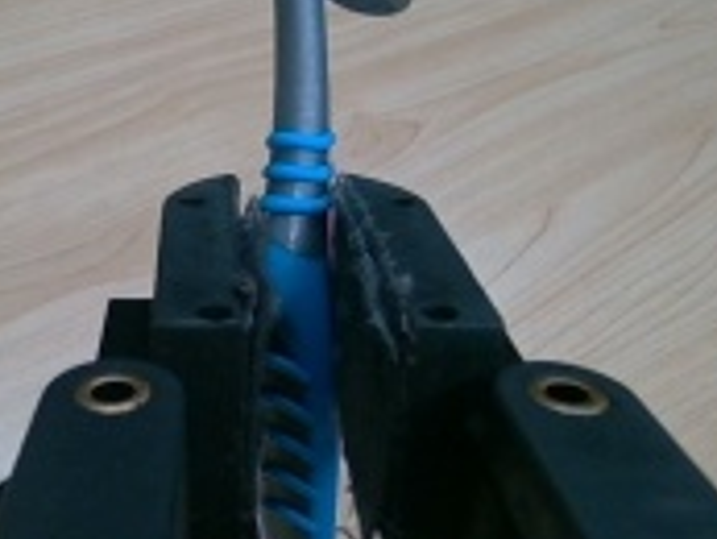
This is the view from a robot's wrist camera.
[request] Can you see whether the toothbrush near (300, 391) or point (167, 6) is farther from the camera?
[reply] Farther: point (167, 6)
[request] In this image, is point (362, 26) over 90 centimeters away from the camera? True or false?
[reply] false
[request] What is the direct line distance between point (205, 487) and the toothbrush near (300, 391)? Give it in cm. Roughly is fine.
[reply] roughly 2 centimeters
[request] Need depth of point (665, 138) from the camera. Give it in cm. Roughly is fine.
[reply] It's 43 centimeters away.
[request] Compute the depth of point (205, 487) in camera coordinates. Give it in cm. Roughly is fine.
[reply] Roughly 8 centimeters.
